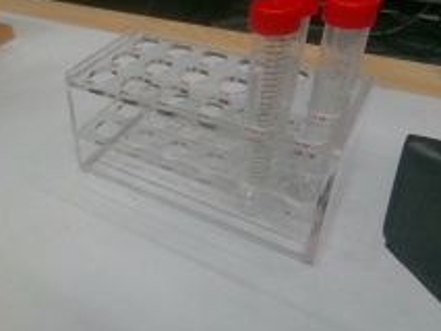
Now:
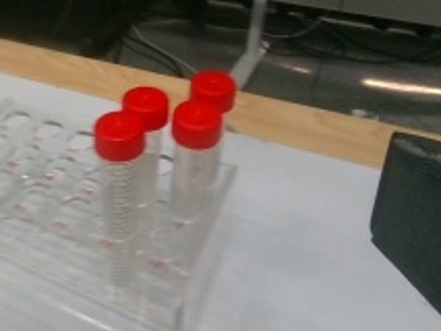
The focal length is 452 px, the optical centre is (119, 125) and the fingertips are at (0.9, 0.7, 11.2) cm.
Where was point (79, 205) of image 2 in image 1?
[218, 105]
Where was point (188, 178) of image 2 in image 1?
[336, 67]
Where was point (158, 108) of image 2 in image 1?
out of view
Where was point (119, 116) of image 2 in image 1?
out of view
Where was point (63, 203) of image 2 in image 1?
[200, 105]
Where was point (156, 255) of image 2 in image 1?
[302, 140]
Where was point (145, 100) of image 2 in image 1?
out of view
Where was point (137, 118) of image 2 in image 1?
[291, 0]
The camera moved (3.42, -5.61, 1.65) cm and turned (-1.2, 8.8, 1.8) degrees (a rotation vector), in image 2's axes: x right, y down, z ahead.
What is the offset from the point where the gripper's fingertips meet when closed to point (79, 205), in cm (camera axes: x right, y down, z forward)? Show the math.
Same point in image 1: (218, 105)
Lens distortion: small
With the camera's turn undone = (218, 105) rotated by (1.2, -8.8, -1.8) degrees = (146, 94)
Disparity in y = 94 - 205 = -111 px
Pixels from centre = 94 - 125 = -31 px
Depth = (focal length * move down - pixels from centre * move ahead) / disparity = (452 * (-5.61) - (-31) * 1.65) / (-111) = (-2535.72 - (-51.15)) / (-111) = -2484.57 / (-111) = 22.4 cm
Right of the camera = (x - centre x) * depth / focal length = (79 - 119) * 22.4 / 452 = -2.0 cm
Down from the camera = (y - centre y) * depth / focal length = (205 - 125) * 22.4 / 452 = 4.0 cm
Offset = (right, down, depth) - fingertips = (-2.0, 4.0, 22.4) - (0.9, 0.7, 11.2) = (-2.9, 3.3, 11.2) cm
Between the fingers? no
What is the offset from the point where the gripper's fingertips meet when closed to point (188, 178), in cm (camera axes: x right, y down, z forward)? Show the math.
Same point in image 1: (336, 67)
Lens distortion: small
With the camera's turn undone = (336, 67) rotated by (1.2, -8.8, -1.8) degrees = (254, 56)
Disparity in y = 56 - 178 = -122 px
Pixels from centre = 56 - 125 = -69 px
Depth = (focal length * move down - pixels from centre * move ahead) / disparity = (452 * (-5.61) - (-69) * 1.65) / (-122) = (-2535.72 - (-113.85)) / (-122) = -2421.87 / (-122) = 19.9 cm
Right of the camera = (x - centre x) * depth / focal length = (188 - 119) * 19.9 / 452 = 3.0 cm
Down from the camera = (y - centre y) * depth / focal length = (178 - 125) * 19.9 / 452 = 2.3 cm
Offset = (right, down, depth) - fingertips = (3.0, 2.3, 19.9) - (0.9, 0.7, 11.2) = (2.1, 1.6, 8.7) cm
Between the fingers? no
